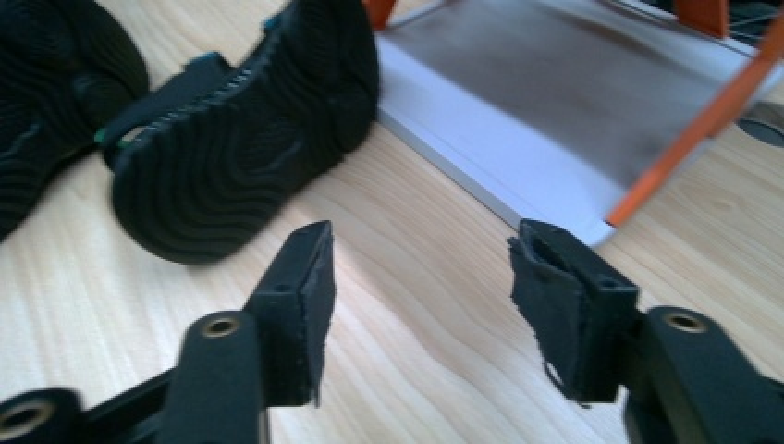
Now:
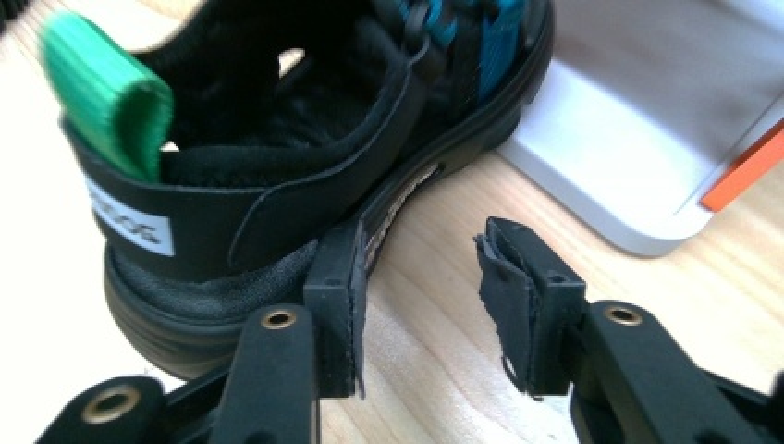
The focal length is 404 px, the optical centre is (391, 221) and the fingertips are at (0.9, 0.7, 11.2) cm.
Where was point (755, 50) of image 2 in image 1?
[677, 97]
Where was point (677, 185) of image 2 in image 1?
[589, 203]
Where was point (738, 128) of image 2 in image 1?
[648, 160]
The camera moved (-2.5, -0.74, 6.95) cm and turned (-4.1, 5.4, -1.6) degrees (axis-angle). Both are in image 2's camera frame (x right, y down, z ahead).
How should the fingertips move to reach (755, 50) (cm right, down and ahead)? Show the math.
In image 1: (677, 97)
Lens distortion: small
Without the rotation = (677, 97) rotated by (4.1, -5.4, 1.6) degrees = (633, 80)
Shift in x = 633 − 755 = -122 px
Pixels from centre = 633 − 391 = 242 px
Depth = (focal length × move right − pixels from centre × move ahead) ÷ shift = (404 × (-2.5) − 242 × 6.95) ÷ (-122) = (-1010 − 1681.9) ÷ (-122) = -2691.9 ÷ (-122) = 22.1 cm
Right of the camera ≈ 20.1 cm
Down from the camera ≈ -9.4 cm
Offset = (right, down, depth) − fingertips = (20.1, -9.4, 22.1) − (0.9, 0.7, 11.2) = (19.2, -10.1, 10.9) cm
If I closed now, would that point be between the fingertips? no
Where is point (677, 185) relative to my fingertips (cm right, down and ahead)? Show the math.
In image 1: (589, 203)
Lens distortion: small
Without the rotation = (589, 203) rotated by (4.1, -5.4, 1.6) degrees = (545, 180)
Shift in x = 545 − 677 = -132 px
Pixels from centre = 545 − 391 = 154 px
Depth = (focal length × move right − pixels from centre × move ahead) ÷ shift = (404 × (-2.5) − 154 × 6.95) ÷ (-132) = (-1010 − 1070.3) ÷ (-132) = -2080.3 ÷ (-132) = 15.8 cm
Right of the camera = (x − centre x) × depth ÷ focal length = (677 − 391) × 15.8 ÷ 404 = 11.2 cm
Down from the camera = (y − centre y) × depth ÷ focal length = (185 − 221) × 15.8 ÷ 404 = -1.4 cm
Offset = (right, down, depth) − fingertips = (11.2, -1.4, 15.8) − (0.9, 0.7, 11.2) = (10.3, -2.1, 4.6) cm
If I closed now, would that point be between the fingertips? no
